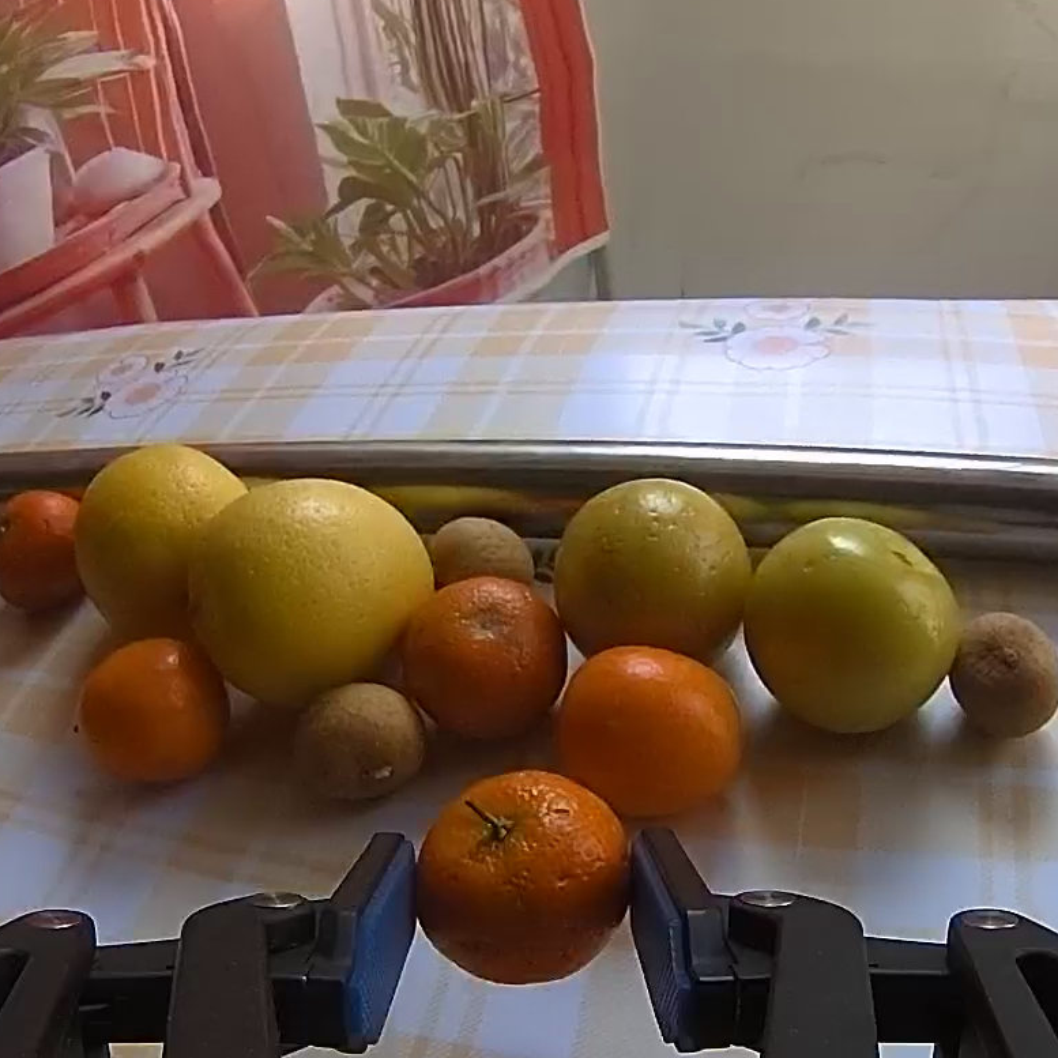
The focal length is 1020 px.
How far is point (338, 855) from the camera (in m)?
0.223
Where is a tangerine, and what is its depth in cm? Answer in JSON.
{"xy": [648, 730], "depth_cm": 19.8}
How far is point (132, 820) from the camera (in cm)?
23.9
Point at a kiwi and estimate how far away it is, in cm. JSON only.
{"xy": [361, 742], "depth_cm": 22.0}
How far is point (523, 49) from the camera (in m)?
0.976
